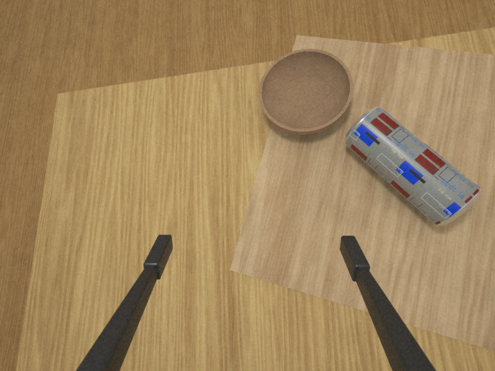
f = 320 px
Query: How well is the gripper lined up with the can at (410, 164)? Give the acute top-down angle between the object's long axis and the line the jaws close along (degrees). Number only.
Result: 49
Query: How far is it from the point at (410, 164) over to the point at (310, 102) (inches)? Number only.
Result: 5.8
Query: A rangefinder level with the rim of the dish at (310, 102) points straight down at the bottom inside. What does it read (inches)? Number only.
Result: 1.1
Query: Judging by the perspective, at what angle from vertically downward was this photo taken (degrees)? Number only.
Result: 19
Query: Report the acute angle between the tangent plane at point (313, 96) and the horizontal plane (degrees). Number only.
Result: 0
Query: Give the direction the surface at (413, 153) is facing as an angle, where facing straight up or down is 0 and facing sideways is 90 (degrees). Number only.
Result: 3
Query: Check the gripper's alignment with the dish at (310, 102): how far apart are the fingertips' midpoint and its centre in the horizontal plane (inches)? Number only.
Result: 7.8
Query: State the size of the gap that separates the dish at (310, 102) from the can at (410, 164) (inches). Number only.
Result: 0.8
